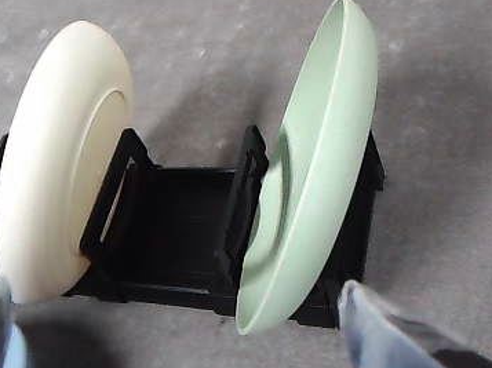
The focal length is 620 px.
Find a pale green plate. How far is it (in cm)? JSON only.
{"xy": [313, 168], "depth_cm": 26.7}
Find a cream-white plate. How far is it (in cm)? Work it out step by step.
Pixel: (61, 175)
Edge pixels: (19, 302), (98, 27)
Size in pixels = sqrt((98 - 19)^2 + (302 - 27)^2) = 286 px
Real size: about 18.1 cm
Depth = focal length * real size / size in pixels = 620 * 18.1 / 286 = 39.2 cm
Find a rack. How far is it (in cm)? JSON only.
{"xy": [168, 215], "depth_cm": 49.7}
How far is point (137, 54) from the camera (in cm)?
63.9
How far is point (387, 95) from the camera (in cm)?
48.1
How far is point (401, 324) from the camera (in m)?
0.110
